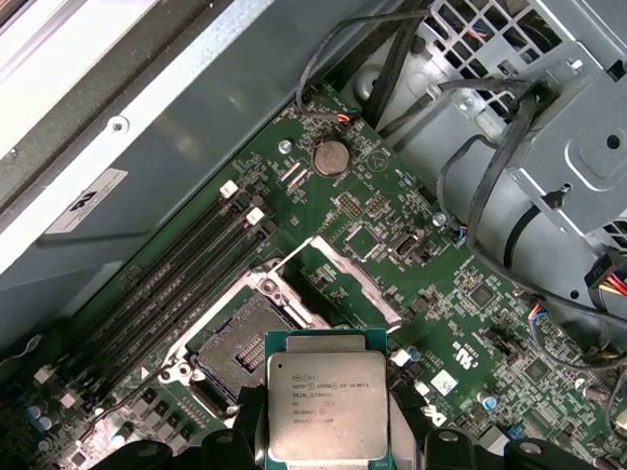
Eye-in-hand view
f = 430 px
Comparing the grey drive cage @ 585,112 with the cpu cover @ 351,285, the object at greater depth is the cpu cover.
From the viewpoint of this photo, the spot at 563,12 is 17.2 cm away.
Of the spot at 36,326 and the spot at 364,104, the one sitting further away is the spot at 364,104.
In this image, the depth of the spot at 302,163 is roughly 25.1 cm.
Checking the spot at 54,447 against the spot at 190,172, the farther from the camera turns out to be the spot at 54,447.
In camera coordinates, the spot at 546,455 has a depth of 10.0 cm.
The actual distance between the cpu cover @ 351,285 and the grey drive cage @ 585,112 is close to 14.4 cm.
